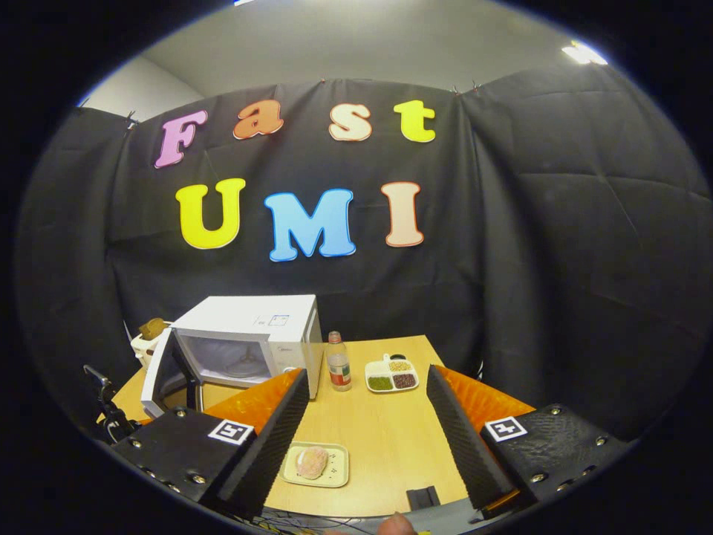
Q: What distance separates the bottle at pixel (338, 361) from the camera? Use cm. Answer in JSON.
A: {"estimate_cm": 56.5}
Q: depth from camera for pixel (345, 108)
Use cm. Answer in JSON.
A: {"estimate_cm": 80.3}
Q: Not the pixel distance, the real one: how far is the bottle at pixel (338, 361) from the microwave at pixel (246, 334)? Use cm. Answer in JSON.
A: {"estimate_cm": 24.5}
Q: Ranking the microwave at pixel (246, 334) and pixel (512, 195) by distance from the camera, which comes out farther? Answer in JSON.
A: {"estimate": "pixel (512, 195)"}
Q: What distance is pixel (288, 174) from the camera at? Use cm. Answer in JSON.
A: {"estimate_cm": 81.7}
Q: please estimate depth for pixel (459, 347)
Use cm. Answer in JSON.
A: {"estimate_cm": 95.7}
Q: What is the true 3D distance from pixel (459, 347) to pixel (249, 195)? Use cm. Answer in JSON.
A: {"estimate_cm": 115.0}
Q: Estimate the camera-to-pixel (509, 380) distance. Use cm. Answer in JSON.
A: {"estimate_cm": 64.9}
